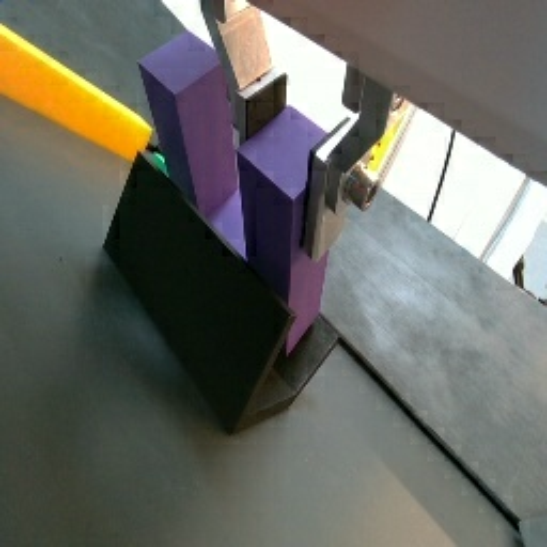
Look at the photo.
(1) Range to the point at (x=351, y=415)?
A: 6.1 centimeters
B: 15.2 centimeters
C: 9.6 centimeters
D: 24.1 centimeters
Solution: D: 24.1 centimeters
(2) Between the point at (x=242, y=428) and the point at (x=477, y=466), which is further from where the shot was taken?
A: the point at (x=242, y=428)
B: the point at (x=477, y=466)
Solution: B: the point at (x=477, y=466)
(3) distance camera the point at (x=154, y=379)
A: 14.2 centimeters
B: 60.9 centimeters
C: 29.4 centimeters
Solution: A: 14.2 centimeters
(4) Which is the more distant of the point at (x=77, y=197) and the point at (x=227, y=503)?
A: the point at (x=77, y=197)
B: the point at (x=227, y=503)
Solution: A: the point at (x=77, y=197)
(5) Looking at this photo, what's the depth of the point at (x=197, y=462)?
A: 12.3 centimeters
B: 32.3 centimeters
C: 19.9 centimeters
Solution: A: 12.3 centimeters
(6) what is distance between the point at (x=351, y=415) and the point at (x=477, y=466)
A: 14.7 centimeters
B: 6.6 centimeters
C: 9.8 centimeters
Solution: A: 14.7 centimeters
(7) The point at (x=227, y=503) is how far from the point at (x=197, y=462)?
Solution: 1.5 centimeters
